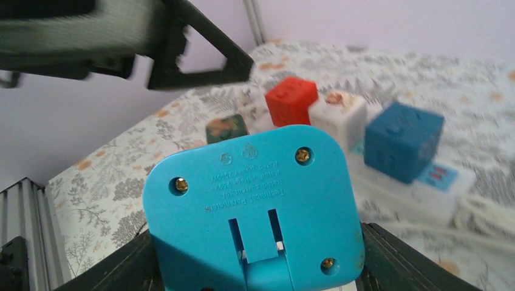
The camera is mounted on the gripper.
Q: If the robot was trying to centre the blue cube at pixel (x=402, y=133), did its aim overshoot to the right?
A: no
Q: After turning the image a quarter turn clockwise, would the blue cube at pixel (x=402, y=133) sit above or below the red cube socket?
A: below
